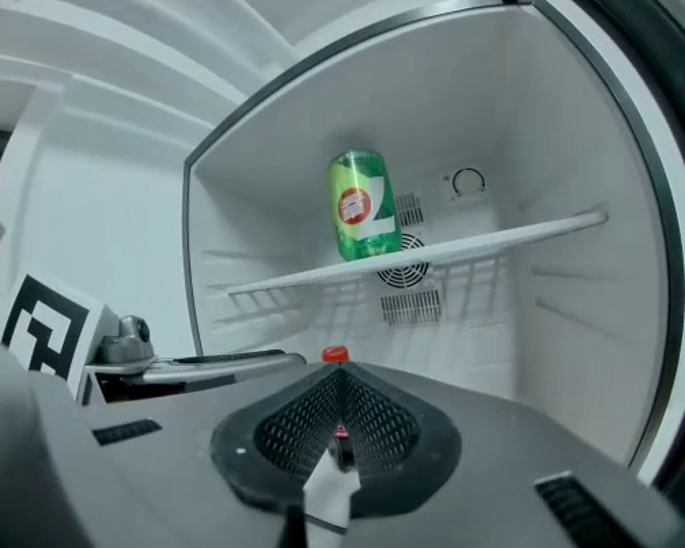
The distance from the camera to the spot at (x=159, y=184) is 51 centimeters.
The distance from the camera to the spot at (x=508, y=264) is 23 centimeters.
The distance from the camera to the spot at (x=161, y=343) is 48 centimeters.
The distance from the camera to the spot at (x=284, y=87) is 13 centimeters.
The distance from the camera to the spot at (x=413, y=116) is 17 centimeters.
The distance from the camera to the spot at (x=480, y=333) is 26 centimeters.
